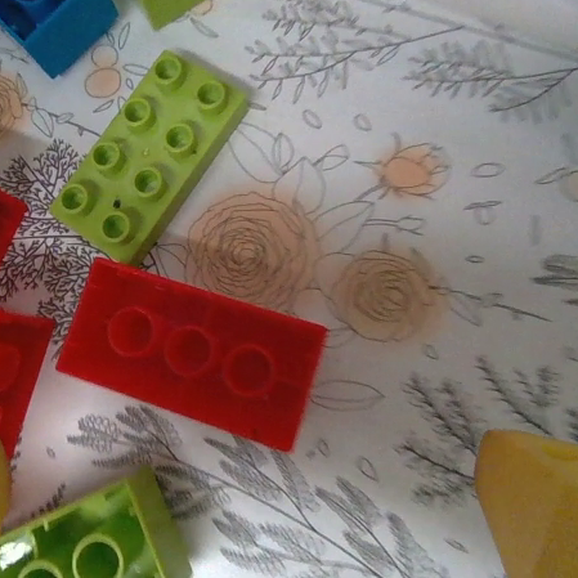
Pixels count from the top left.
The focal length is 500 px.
Would turning the camera left reduce the error in centring the lime brick @ [131, 184]? Return JSON.
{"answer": "yes"}
To drop the lime brick @ [131, 184] out of the shot soonest, which way should the camera pan, right or left? Return JSON.
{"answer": "right"}
